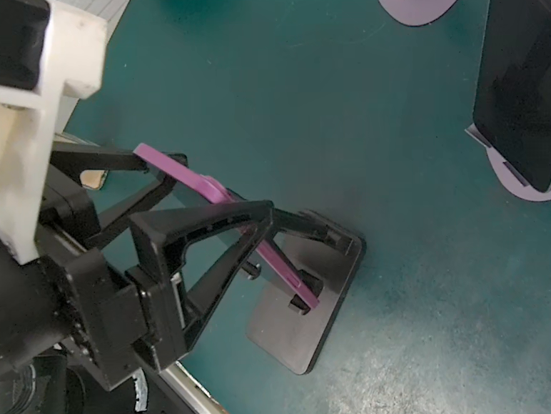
whats closer to the camera the point at (263, 151) or the point at (163, 119)
The point at (263, 151)
How far into the scene is the point at (465, 46), counting from the camera? [mm]
375 mm
Give me the depth of the point at (265, 101). [mm]
487 mm
How far is the point at (173, 59) located from the point at (535, 392)? [mm]
482 mm
Give me the range from the camera to the point at (4, 32). [mm]
182 mm
Please give distance of the point at (465, 46) from the point at (163, 119). [mm]
334 mm
Farther one, the point at (535, 392) or the point at (173, 59)?
The point at (173, 59)
